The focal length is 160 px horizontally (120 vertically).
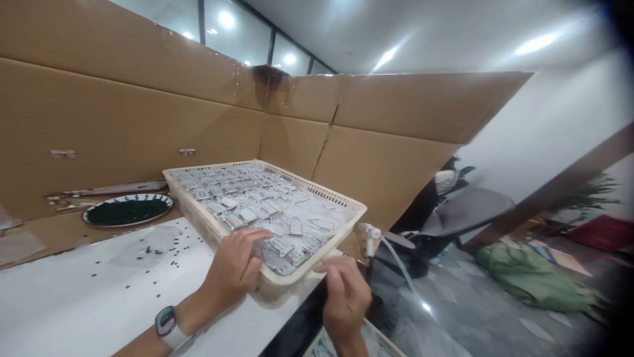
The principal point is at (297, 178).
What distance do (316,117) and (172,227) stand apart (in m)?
0.659

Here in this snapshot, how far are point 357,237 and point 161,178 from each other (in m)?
0.774

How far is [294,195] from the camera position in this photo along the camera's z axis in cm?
56.2

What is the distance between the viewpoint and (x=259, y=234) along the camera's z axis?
27.8 cm

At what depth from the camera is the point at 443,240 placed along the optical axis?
0.875m

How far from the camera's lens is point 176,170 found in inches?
22.25

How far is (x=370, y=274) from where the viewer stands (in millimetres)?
1133

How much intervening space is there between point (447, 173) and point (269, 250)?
2.365m

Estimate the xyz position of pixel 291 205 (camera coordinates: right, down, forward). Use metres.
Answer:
(-0.019, 0.109, 0.479)

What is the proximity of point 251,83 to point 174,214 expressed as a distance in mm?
680

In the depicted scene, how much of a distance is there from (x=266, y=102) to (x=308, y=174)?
1.514 ft

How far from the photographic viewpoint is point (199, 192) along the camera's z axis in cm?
45.3

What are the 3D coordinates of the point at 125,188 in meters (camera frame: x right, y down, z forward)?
(-0.594, 0.042, 0.542)

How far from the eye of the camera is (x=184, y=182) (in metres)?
0.488

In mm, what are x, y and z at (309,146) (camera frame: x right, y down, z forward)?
(49, -174, 632)

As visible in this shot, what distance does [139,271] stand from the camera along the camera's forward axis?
1.095 feet

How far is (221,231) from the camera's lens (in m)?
0.316

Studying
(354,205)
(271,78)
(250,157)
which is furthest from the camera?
(250,157)

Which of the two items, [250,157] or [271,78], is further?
[250,157]

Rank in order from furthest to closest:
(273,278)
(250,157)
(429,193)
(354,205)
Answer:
(429,193) → (250,157) → (354,205) → (273,278)

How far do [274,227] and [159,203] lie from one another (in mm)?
448

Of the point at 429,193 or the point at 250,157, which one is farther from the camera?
the point at 429,193

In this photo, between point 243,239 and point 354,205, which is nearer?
point 243,239
